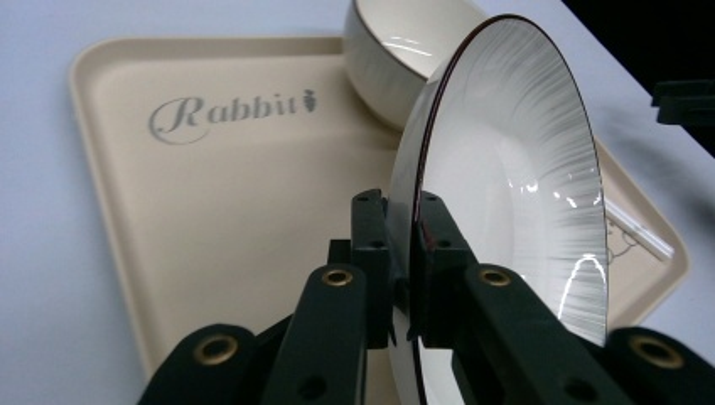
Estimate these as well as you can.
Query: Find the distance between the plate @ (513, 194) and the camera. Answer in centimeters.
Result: That's 18.3 cm.
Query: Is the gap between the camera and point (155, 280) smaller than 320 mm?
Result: yes
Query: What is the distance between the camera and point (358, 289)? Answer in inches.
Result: Around 2.7 in.
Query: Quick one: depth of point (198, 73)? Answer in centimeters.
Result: Estimated at 22.2 cm.
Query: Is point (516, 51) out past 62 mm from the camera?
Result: yes
